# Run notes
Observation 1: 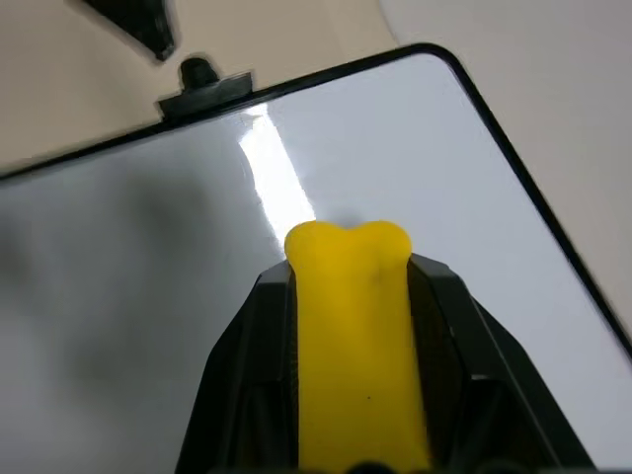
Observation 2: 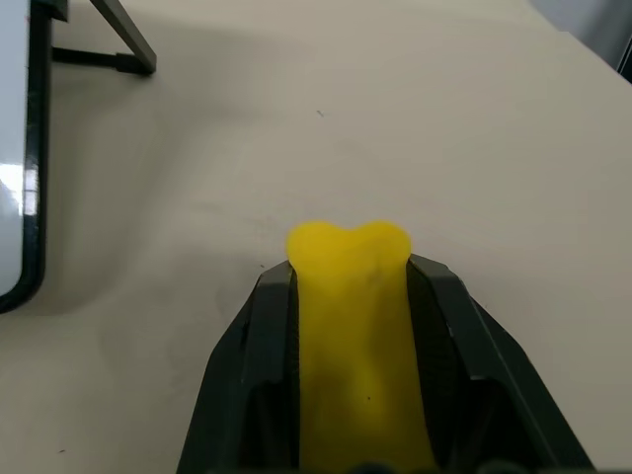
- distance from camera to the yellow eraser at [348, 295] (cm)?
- About 9.2 centimeters from the camera.
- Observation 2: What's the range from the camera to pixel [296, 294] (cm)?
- 8.9 centimeters or so.
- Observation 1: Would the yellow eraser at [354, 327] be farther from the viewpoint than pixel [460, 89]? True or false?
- false
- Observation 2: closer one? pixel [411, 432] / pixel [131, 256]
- That would be pixel [411, 432].
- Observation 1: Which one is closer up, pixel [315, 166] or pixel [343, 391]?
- That would be pixel [343, 391].
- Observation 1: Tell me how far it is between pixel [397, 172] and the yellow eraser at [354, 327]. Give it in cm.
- Roughly 5.2 centimeters.
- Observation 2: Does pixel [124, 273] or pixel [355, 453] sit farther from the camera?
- I'd go with pixel [124, 273].
